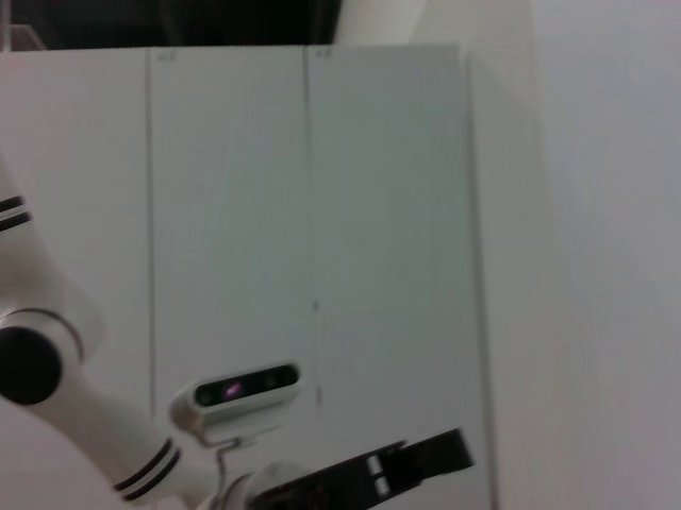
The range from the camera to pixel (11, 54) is 4.7 feet.
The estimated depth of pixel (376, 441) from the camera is 4.7 feet.
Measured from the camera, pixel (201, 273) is 4.7 feet away.
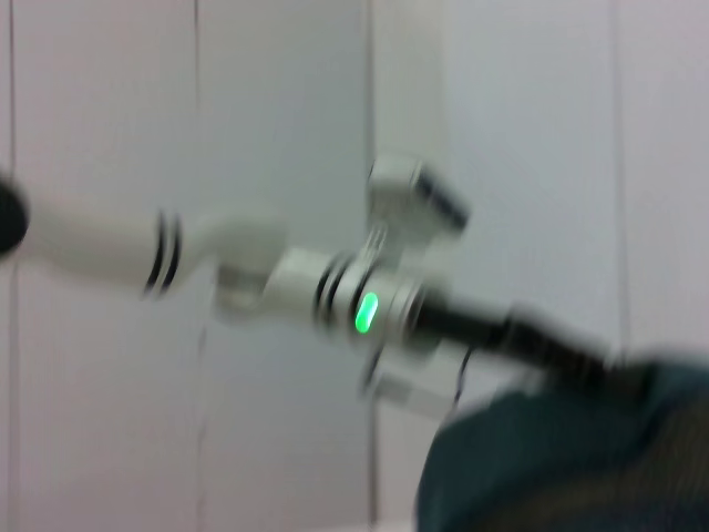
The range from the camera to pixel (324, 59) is 4.8 feet.
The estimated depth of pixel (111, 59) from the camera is 4.5 feet.
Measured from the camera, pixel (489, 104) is 3.1 feet away.
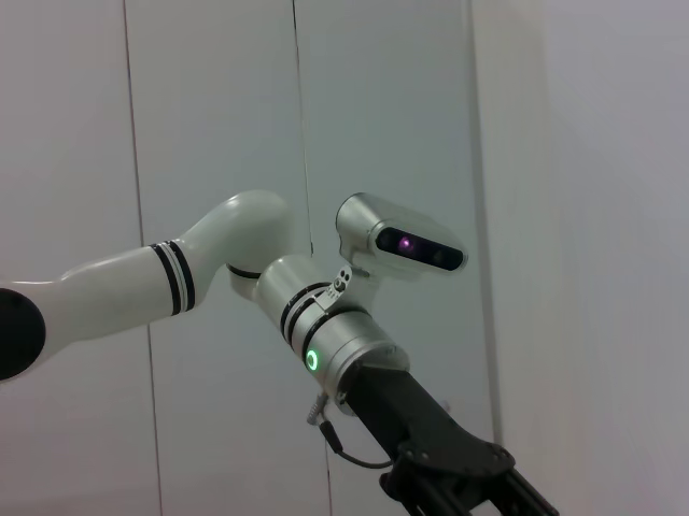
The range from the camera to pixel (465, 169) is 4.5 feet.
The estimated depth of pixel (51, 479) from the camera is 4.8 feet.
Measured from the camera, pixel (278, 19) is 4.5 feet away.
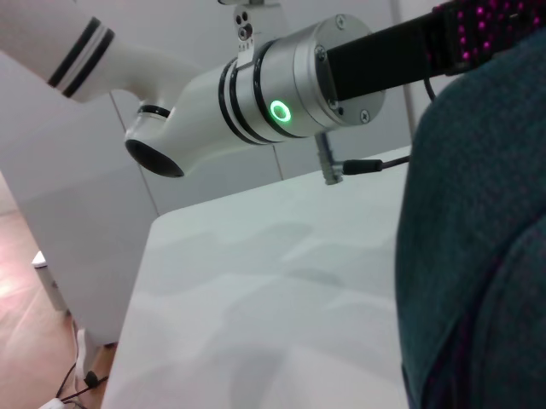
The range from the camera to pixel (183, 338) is 1.3 feet.
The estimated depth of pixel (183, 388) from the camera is 1.1 feet.
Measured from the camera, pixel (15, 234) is 9.0 feet away.
